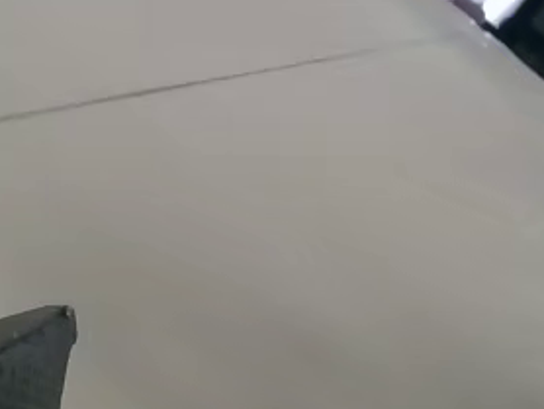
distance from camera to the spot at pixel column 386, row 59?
~531 millimetres
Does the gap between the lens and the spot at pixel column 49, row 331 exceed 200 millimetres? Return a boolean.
false
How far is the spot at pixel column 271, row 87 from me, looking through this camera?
~405 millimetres
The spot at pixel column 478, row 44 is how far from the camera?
~766 millimetres
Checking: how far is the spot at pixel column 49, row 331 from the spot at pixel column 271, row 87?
~321 millimetres
